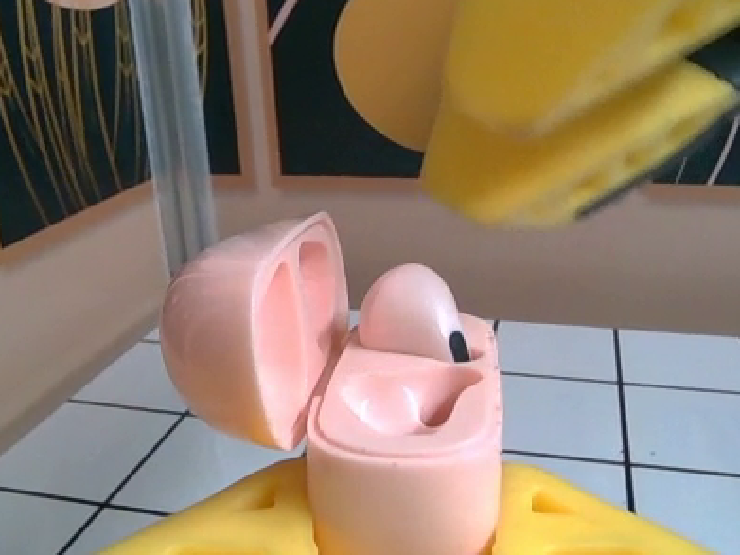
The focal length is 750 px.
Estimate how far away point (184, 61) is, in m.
0.716
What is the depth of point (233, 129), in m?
0.743
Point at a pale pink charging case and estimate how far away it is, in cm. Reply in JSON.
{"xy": [407, 487], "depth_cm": 6.8}
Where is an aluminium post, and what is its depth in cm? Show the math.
Location: (159, 8)
Opposite edges: (131, 28), (189, 21)
Size in the image = √((189 − 131)² + (28 − 21)²) = 58 px
True size ≈ 5.4 cm
Depth = focal length × true size ÷ size in the image = 750 × 5.4 ÷ 58 = 69.8 cm
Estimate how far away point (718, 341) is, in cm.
60.8
